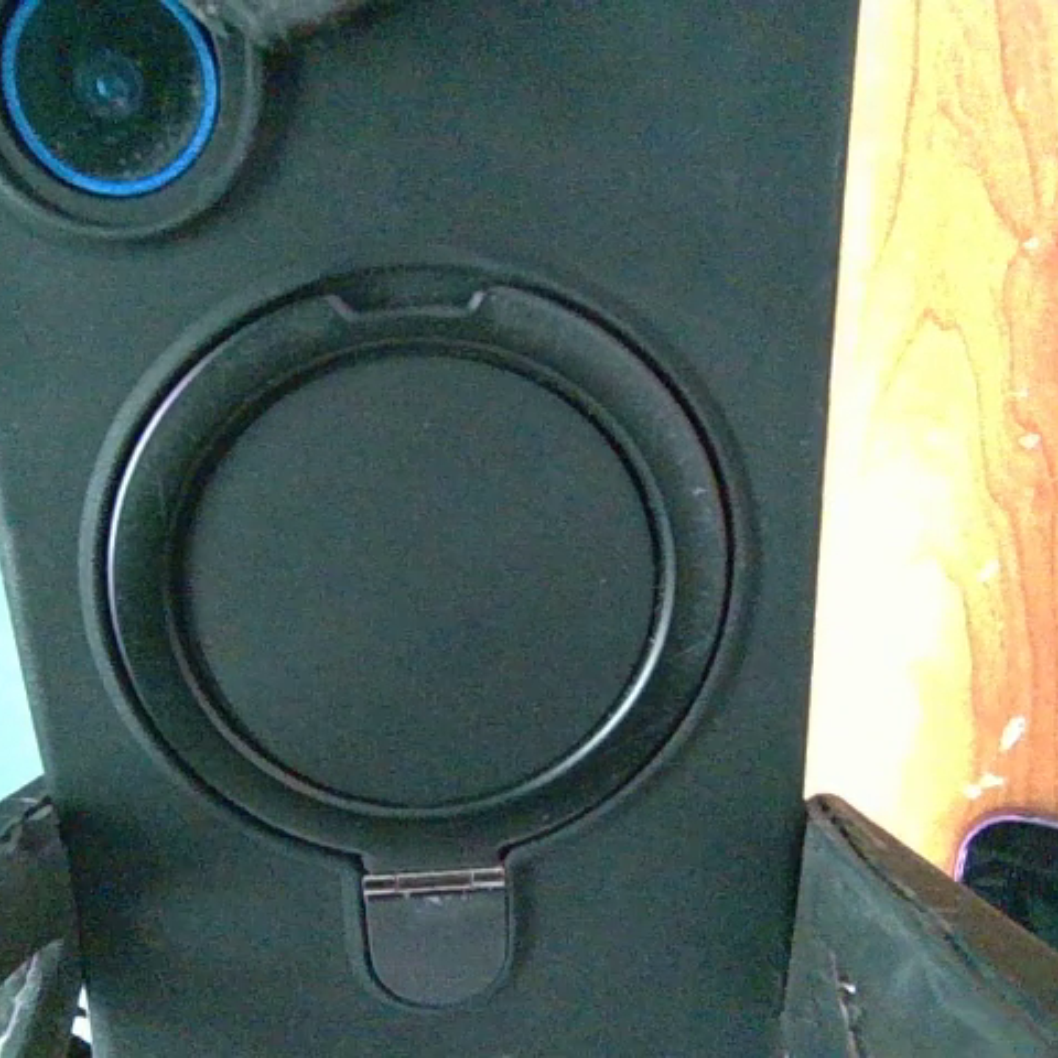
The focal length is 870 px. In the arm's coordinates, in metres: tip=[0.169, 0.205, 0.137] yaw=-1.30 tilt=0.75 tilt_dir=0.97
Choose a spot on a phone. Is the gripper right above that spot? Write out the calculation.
Phone: at (1054, 876)
Spot straight below the gripper: (437, 818)
Offset right in the picture ≈ 0.063 m
Offset up in the picture ≈ -0.031 m
Picture right, in the arm's axes = (cos(yaw), sin(yaw)) = (cos(-1.30), sin(-1.30)) = (0.267, -0.964)
Picture up, in the arm's axes = (-sin(yaw), cos(yaw)) = (0.964, 0.267)
Move = offset right × picture right + offset up × picture up = 0.063 × (0.267, -0.964) + (-0.031) × (0.964, 0.267) = (-0.013, -0.069) m
New position = tip + move = (0.169, 0.205) + (-0.013, -0.069) = (0.156, 0.136) m
Distance to move = √((-0.013)² + (-0.069)²) = 0.070 m
Lined up (within 0.02 m)? 0.070 ≥ 0.02, so no
